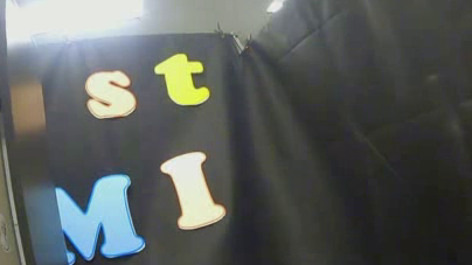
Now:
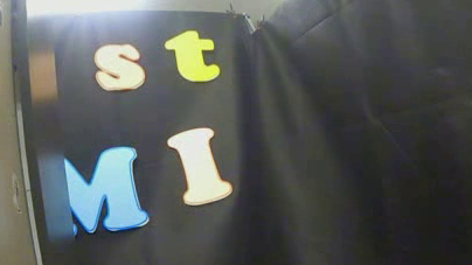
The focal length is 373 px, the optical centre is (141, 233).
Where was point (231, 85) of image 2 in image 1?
[221, 107]
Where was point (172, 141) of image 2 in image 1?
[165, 167]
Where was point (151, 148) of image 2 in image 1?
[144, 175]
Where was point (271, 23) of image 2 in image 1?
[258, 42]
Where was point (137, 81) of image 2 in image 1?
[128, 107]
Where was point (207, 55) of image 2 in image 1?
[196, 78]
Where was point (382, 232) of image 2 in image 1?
[373, 248]
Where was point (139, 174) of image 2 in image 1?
[134, 201]
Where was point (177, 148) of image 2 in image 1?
[169, 174]
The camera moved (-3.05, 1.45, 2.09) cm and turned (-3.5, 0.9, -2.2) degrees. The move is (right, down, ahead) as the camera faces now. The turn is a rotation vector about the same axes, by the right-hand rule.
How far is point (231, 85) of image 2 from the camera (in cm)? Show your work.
Match in image 1: (221, 107)
Lens distortion: too large to triangulate
Estimated depth ≈ 118.5 cm
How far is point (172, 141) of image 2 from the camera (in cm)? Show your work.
Match in image 1: (165, 167)
Lens distortion: too large to triangulate
Estimated depth ≈ 113.0 cm
